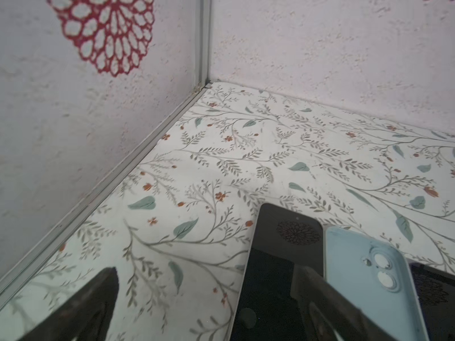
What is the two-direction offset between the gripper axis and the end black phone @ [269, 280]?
2.1 in right, 3.0 in down.
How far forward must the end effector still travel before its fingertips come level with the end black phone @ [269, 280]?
2.0 in.
